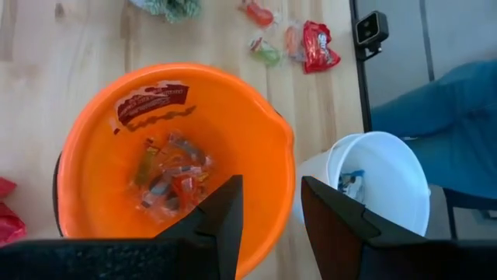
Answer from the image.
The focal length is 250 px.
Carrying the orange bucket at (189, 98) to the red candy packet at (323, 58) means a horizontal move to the right in the frame.
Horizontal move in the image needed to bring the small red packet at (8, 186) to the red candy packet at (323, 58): right.
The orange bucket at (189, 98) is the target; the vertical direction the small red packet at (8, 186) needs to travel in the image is up.
